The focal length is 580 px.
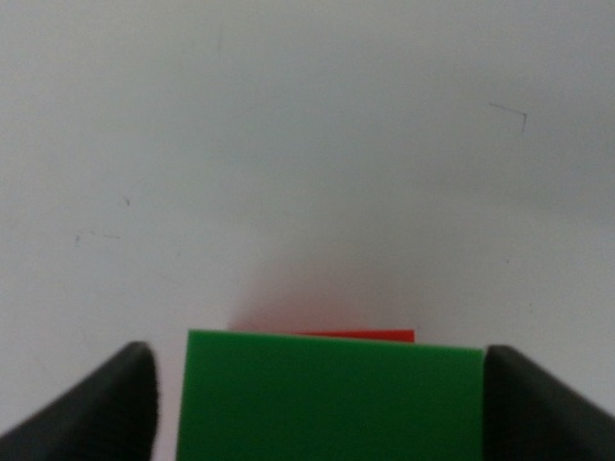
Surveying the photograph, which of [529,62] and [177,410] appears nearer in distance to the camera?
[177,410]

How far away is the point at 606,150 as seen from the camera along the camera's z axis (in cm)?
21.6

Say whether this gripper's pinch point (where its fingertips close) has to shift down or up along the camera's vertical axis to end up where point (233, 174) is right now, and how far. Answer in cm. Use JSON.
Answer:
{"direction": "up", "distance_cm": 5.2}

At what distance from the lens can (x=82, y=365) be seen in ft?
0.580

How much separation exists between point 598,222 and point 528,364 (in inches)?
4.80

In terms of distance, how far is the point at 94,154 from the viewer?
0.190 meters

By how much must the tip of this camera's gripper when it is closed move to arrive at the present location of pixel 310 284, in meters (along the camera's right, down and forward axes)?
(0.000, -0.015, 0.072)

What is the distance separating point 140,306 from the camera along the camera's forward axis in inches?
7.19

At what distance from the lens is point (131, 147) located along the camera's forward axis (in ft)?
0.631

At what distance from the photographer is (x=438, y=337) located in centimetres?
19.4

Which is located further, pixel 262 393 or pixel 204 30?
pixel 204 30

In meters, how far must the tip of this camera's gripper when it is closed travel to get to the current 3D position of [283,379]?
0.021

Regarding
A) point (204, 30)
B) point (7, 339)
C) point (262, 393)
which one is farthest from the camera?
point (204, 30)

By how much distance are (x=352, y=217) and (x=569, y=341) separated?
0.273 feet

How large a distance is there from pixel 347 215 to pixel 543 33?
4.09 inches

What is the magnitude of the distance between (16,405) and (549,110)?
20.5 centimetres

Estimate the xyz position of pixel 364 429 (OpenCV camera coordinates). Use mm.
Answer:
(10, 34, 98)

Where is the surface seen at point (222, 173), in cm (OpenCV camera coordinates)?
(-2.9, -1.9, 19.5)

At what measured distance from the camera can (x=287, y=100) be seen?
8.00 inches

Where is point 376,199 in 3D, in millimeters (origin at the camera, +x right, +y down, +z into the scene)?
(23, -11, 200)

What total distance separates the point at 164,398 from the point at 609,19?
21.3cm

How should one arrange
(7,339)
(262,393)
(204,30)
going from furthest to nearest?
1. (204,30)
2. (7,339)
3. (262,393)

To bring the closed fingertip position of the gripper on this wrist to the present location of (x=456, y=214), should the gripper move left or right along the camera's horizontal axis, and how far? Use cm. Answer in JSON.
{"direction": "right", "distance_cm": 5.0}

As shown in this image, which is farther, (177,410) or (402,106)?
(402,106)

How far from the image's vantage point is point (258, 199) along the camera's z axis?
0.195m

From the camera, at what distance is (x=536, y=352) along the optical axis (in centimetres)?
19.7

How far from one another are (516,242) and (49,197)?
0.158m
